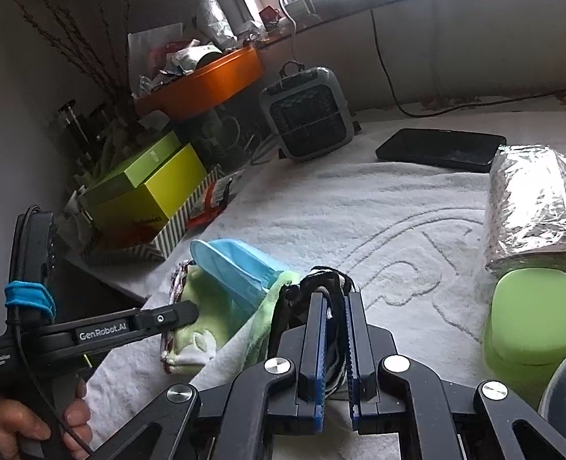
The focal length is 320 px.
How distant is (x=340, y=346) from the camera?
11.0cm

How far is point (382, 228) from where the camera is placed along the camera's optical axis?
0.288 m

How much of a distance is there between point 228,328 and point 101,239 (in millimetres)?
568

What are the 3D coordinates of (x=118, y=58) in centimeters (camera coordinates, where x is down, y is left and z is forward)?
(-45.6, 47.1, 69.0)

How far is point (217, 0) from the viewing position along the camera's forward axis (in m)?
0.549

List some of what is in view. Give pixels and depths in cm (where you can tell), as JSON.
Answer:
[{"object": "foil-wrapped roll", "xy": [539, 207], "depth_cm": 13.7}, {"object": "phone", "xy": [441, 147], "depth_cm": 33.4}, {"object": "green lidded box", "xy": [533, 320], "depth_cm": 10.4}, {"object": "black-and-white striped sock", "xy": [290, 305]}]

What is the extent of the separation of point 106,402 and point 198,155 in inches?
19.15

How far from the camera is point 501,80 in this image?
0.393m

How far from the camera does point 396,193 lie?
31.9 centimetres

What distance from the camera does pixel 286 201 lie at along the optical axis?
41.0 centimetres

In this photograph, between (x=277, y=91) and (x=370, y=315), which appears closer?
(x=370, y=315)

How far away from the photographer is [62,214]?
837 millimetres

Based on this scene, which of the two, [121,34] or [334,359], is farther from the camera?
[121,34]

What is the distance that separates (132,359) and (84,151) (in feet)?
2.590

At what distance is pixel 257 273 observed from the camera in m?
0.246

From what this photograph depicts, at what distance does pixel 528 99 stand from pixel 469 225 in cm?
32.0

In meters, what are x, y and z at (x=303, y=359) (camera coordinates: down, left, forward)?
(0.035, -0.005, 0.082)

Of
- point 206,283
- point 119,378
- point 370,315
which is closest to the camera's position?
point 370,315
